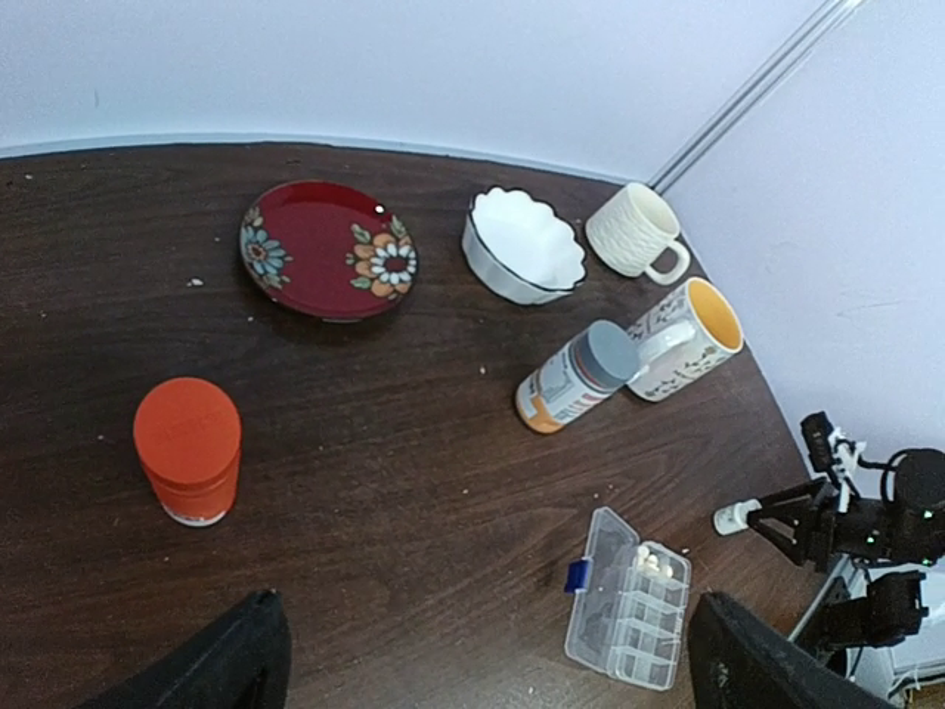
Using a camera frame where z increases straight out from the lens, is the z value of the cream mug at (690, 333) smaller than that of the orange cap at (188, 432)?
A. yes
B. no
B.
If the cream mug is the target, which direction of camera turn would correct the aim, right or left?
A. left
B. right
B.
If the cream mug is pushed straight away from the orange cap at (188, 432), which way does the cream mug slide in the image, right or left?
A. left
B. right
B.
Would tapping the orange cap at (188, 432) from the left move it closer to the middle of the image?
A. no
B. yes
B.
